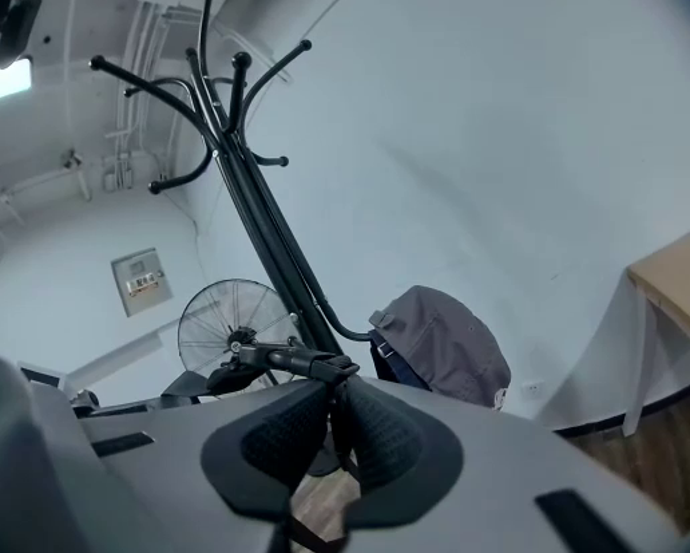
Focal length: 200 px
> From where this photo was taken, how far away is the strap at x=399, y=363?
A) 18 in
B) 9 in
B
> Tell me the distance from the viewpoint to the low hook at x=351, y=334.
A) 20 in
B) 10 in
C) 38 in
B
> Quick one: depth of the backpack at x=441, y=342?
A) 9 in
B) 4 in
A
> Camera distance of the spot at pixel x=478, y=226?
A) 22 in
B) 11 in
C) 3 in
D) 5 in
A
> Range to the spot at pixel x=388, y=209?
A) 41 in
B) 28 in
B
